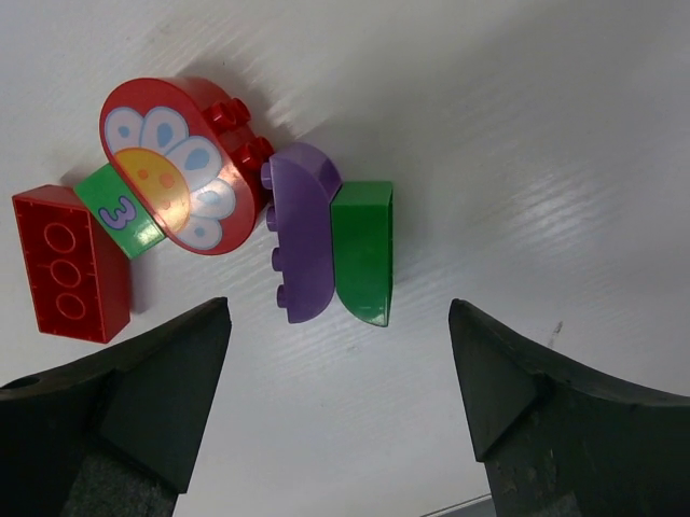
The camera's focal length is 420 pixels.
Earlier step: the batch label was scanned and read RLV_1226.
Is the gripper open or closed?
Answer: It's open.
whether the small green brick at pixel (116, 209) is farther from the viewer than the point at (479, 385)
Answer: yep
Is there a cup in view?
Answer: No, there isn't.
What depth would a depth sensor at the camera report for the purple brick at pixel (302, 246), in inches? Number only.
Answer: 5.9
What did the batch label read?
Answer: RLV_1226
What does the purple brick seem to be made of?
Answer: It seems to be made of plastic.
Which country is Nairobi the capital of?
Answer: Kenya
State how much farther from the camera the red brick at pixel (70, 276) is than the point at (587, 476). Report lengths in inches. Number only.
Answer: 4.4
